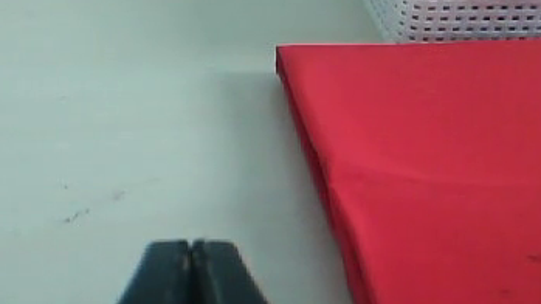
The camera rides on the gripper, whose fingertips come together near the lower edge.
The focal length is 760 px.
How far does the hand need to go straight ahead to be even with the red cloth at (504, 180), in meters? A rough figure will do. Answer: That'd be 0.24 m.
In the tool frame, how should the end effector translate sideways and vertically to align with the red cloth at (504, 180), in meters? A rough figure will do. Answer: Shift 0.15 m right and 0.10 m down.
